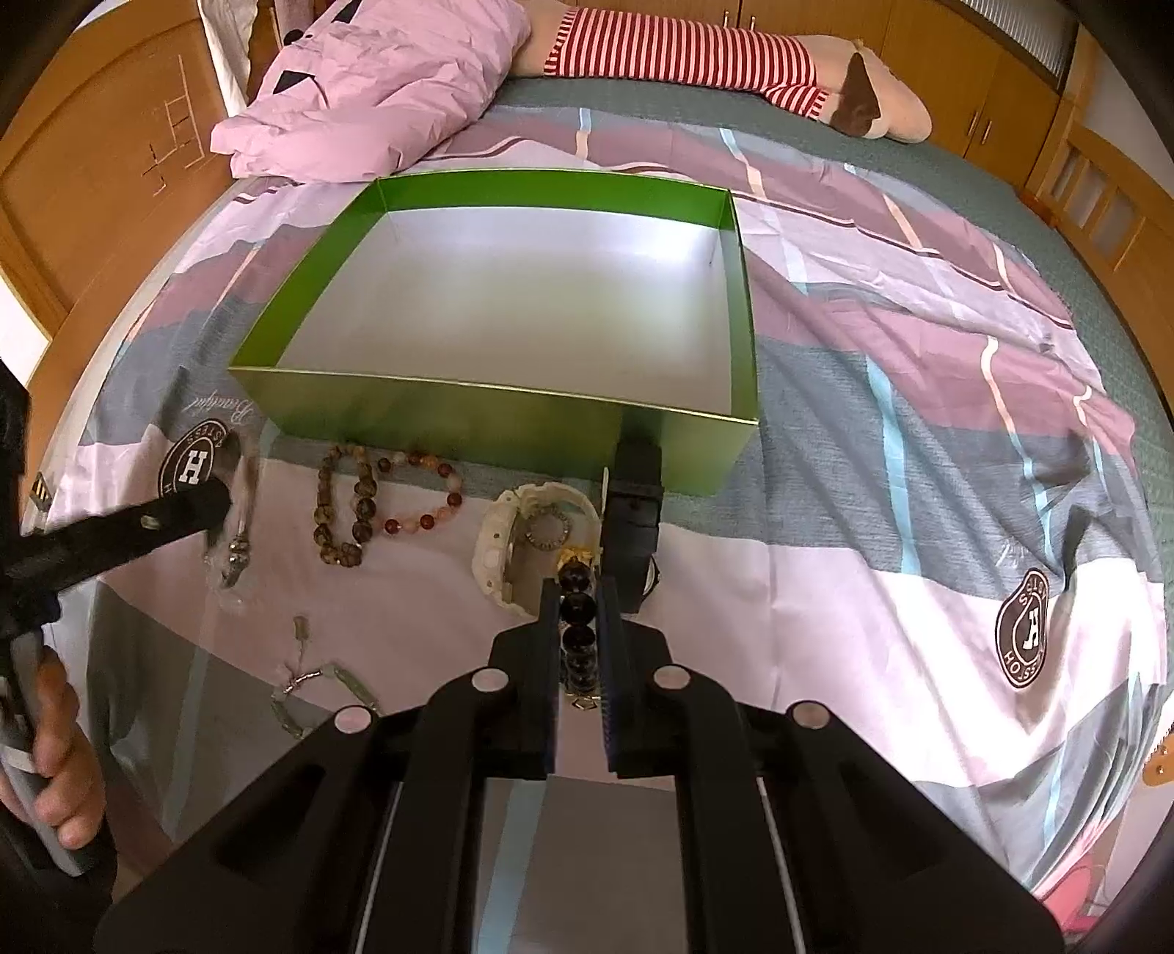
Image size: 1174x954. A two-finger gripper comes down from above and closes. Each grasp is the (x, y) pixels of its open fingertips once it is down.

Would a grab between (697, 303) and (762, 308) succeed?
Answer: Yes

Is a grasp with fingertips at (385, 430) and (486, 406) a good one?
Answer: No

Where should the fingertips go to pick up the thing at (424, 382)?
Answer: [[413, 465], [454, 376]]

